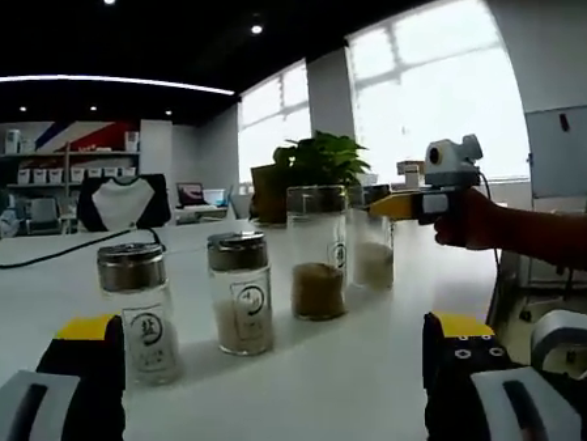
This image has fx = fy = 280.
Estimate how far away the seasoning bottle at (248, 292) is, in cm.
19.8
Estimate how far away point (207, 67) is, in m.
3.810
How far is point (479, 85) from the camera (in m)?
1.710
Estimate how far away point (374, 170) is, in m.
2.638
